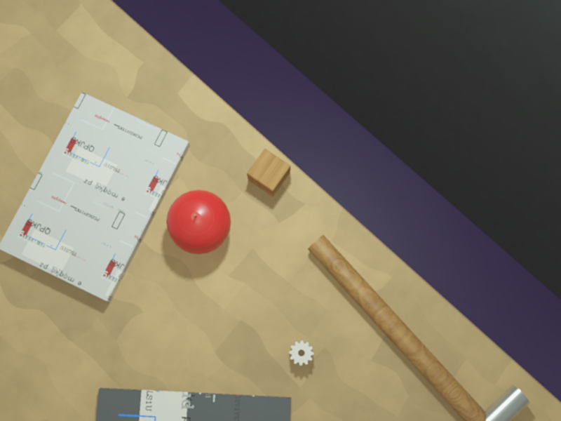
Question: Taking 60 centimetres as the threshold, is pixel <184, 306> beyond it from the camera?
Answer: Yes.

Question: What depth does the camera see the book at <95, 196> at?
Answer: Its depth is about 99.8 centimetres.

Question: which is nearer, pixel <431, 239> or the gear at <306, 351>
Answer: The gear at <306, 351>, by the look of it.

Question: Depth of pixel <291, 238> from the viewer?
Answer: Depth: 100.7 centimetres.

Question: Depth estimate for the cube at <268, 172>, please.
Answer: It's 98.5 centimetres away.

Question: Taking 200 centimetres as the threshold, is pixel <449, 106> beyond it from the camera?
Answer: No.

Question: Which one is more distant from the lens: pixel <470, 41> or pixel <300, 238>?
Answer: That's pixel <470, 41>.

Question: What's the distance between the cube at <268, 172> and the book at <95, 196>?
Answer: ~20.3 centimetres

